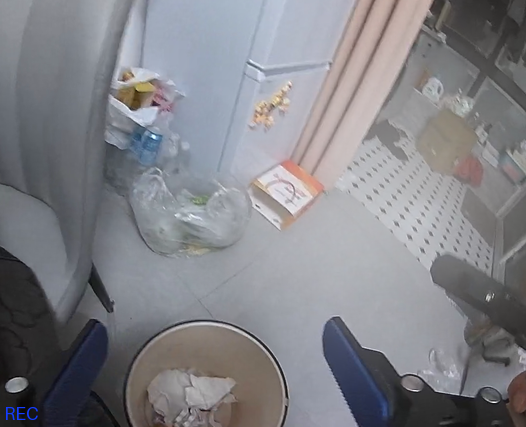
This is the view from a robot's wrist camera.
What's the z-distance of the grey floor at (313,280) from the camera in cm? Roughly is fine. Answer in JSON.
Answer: {"value_cm": 111}
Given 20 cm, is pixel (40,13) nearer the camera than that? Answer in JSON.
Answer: {"value": false}
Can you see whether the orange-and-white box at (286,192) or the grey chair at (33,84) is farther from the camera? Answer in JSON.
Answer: {"value": "orange-and-white box"}
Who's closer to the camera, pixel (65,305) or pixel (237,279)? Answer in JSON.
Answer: {"value": "pixel (65,305)"}
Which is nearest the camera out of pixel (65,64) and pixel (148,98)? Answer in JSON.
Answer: {"value": "pixel (65,64)"}
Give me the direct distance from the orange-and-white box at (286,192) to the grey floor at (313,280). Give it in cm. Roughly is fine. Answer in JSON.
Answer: {"value_cm": 35}
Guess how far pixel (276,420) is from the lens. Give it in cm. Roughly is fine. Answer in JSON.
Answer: {"value_cm": 39}
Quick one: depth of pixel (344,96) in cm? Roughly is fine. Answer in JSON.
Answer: {"value_cm": 109}
